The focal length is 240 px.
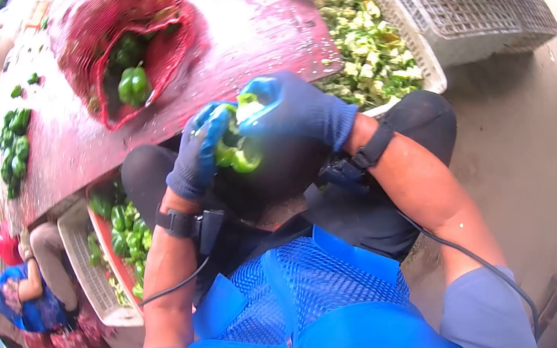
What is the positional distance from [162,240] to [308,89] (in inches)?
11.21

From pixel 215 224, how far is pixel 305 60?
342 mm

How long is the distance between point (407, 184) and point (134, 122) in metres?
0.581

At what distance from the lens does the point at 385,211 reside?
1.069 feet

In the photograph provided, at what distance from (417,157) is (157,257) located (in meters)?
0.375

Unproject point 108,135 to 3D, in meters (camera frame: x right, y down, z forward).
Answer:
(-0.460, -0.098, 0.511)

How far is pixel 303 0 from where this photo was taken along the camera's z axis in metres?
0.409

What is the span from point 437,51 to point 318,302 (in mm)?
697

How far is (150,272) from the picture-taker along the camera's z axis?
0.954 feet

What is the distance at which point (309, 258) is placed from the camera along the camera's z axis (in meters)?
0.274

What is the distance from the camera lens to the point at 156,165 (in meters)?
0.376

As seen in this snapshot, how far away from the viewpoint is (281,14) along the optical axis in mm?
428

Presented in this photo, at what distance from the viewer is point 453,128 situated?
0.277 meters

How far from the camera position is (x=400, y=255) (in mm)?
346

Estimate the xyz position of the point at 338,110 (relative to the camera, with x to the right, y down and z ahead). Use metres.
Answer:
(0.072, -0.075, 0.268)

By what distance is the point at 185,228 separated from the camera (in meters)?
0.312

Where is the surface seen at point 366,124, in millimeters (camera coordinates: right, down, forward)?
(105, -59, 266)

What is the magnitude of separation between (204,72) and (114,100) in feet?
0.905
